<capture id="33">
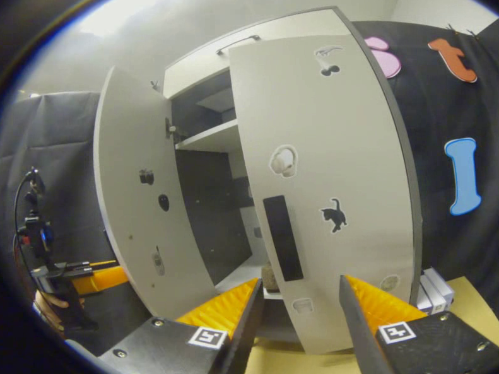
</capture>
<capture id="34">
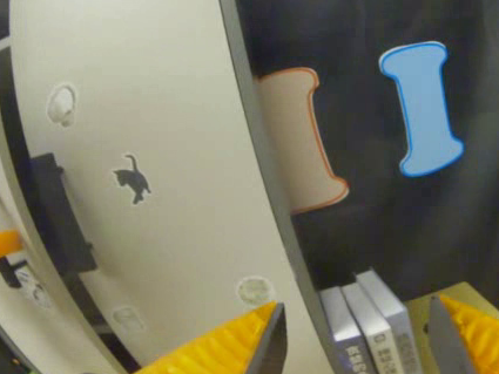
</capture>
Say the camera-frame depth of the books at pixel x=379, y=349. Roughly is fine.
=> 469 millimetres
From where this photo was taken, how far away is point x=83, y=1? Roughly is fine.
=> 369 millimetres
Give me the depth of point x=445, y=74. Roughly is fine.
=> 677 millimetres
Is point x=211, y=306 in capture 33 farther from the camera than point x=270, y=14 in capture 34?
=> no
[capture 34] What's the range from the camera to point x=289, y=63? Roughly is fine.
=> 683 millimetres
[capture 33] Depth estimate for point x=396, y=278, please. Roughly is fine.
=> 276 millimetres
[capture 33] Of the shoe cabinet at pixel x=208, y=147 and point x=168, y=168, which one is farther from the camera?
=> the shoe cabinet at pixel x=208, y=147
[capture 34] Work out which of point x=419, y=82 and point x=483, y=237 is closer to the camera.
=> point x=419, y=82
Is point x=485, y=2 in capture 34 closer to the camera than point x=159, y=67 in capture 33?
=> no
